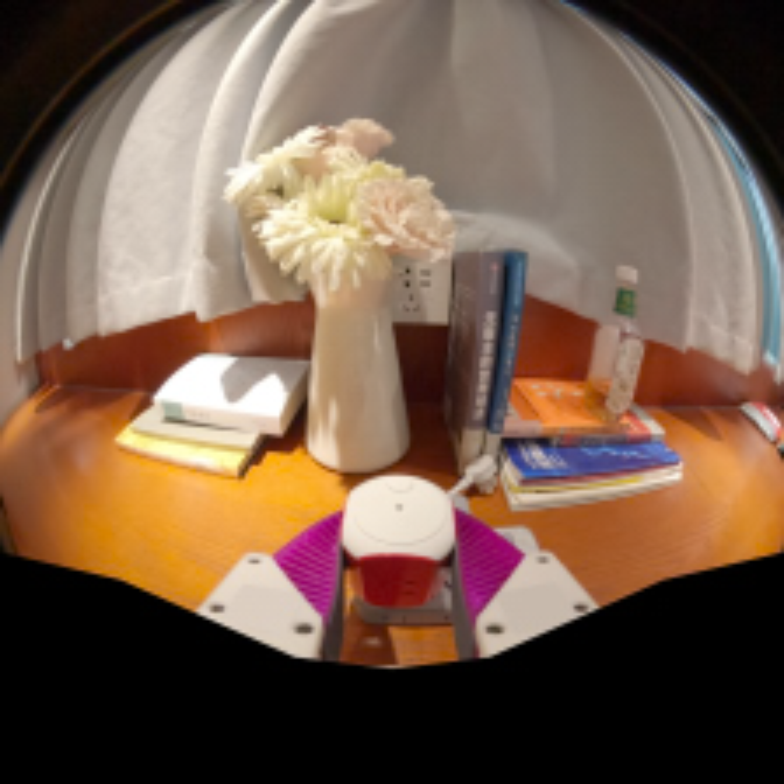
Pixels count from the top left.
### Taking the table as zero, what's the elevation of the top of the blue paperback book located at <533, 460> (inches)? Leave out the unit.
1.1

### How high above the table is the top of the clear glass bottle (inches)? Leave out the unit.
9.9

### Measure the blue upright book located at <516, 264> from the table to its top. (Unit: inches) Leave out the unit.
9.5

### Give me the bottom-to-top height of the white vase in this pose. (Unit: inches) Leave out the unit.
7.9

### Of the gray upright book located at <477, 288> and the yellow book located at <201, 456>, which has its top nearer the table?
yellow book

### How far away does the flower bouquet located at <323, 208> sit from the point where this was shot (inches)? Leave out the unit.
8.1

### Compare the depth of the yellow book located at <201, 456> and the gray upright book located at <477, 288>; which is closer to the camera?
gray upright book

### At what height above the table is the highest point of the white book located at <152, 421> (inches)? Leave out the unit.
1.4

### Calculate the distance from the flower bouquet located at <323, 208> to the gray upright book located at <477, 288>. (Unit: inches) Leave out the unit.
6.0

